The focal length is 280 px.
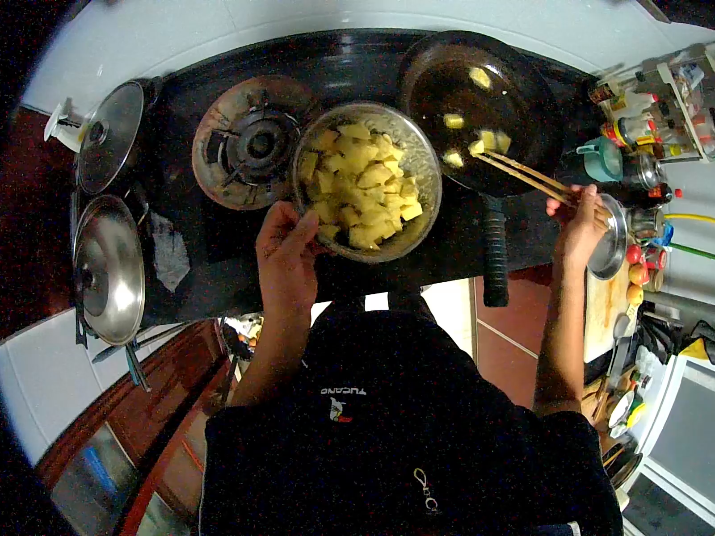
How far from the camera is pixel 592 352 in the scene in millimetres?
615

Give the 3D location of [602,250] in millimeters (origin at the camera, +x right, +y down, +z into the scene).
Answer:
(748, -61, 596)

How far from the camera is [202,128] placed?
0.41m

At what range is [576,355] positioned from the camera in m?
0.26

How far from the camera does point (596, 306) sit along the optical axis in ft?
1.96

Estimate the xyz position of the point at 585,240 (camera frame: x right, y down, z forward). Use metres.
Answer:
(0.272, -0.037, 0.247)

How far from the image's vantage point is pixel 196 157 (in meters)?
0.42

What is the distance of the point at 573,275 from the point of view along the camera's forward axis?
0.26m

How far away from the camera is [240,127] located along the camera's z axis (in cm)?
45.0

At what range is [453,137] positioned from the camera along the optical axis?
0.42 metres

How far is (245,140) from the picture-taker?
17.87 inches
